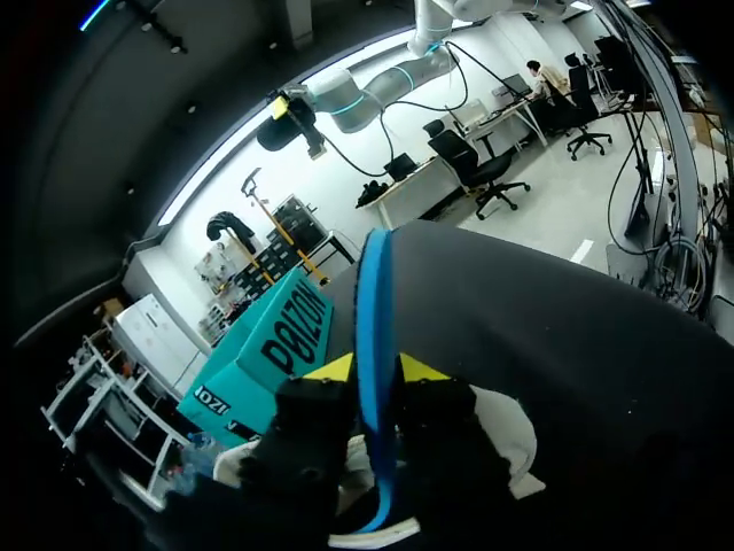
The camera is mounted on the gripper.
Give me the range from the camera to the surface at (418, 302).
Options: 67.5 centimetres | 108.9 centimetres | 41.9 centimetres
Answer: 41.9 centimetres
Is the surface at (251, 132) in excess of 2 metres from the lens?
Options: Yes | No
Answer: Yes
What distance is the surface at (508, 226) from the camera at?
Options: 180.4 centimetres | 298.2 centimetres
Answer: 180.4 centimetres
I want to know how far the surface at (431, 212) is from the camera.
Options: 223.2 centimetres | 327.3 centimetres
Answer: 327.3 centimetres
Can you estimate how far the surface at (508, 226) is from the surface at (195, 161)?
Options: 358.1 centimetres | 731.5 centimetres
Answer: 358.1 centimetres
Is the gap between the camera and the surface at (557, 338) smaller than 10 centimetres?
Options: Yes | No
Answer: No
